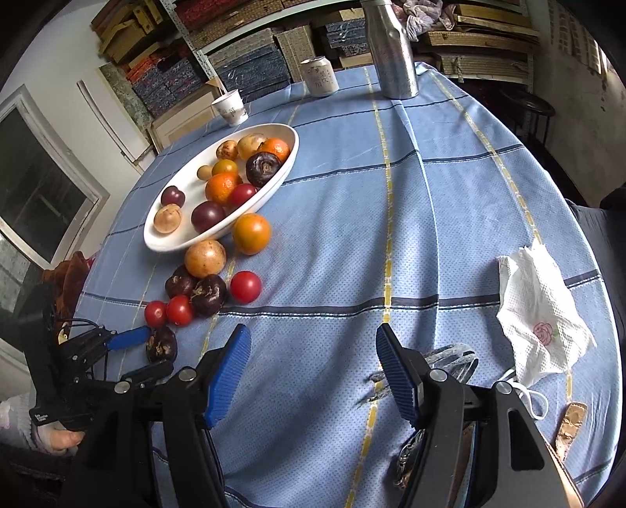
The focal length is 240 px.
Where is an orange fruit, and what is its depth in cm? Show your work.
Position in the image: (250, 230)
Opposite edges: (236, 248), (265, 219)
Span in the image = √((265 − 236)² + (248 − 219)²) = 41 px
True span ≈ 3.8 cm
Distance = focal length × true span ÷ span in the image = 240 × 3.8 ÷ 41 = 22.2 cm
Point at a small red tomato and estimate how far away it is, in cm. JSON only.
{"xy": [246, 286], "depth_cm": 19.0}
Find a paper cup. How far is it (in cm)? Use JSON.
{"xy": [229, 104], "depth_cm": 44.1}
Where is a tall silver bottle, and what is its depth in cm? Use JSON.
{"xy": [394, 81], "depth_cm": 30.3}
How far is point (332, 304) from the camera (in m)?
0.178
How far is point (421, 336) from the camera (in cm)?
14.0
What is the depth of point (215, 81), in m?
0.974
